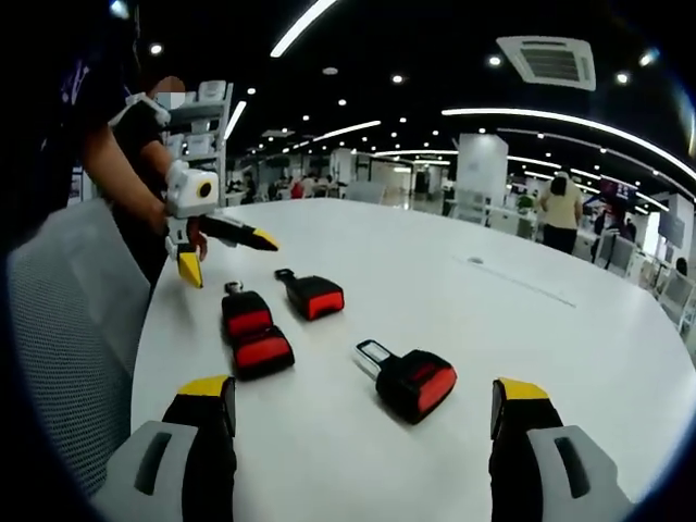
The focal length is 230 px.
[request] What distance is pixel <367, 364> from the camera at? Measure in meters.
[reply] The camera is separated from pixel <367, 364> by 0.191 m.
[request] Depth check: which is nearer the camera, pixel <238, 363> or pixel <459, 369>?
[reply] Comparing pixel <238, 363> and pixel <459, 369>, the smaller distance from the camera belongs to pixel <238, 363>.
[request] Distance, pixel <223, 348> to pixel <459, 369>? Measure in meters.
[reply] Taking depth into account, pixel <223, 348> and pixel <459, 369> are 0.229 m apart.
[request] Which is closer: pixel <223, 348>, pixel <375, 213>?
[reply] Comparing pixel <223, 348> and pixel <375, 213>, the smaller distance from the camera belongs to pixel <223, 348>.
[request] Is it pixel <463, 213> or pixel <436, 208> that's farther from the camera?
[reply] Depth comparison of pixel <463, 213> and pixel <436, 208>: the farther is pixel <436, 208>.
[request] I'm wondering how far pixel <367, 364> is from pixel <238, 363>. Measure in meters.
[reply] The actual distance between pixel <238, 363> and pixel <367, 364> is close to 0.109 m.
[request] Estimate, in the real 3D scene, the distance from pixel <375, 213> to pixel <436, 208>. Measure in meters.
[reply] The distance of pixel <375, 213> from pixel <436, 208> is about 4.212 m.
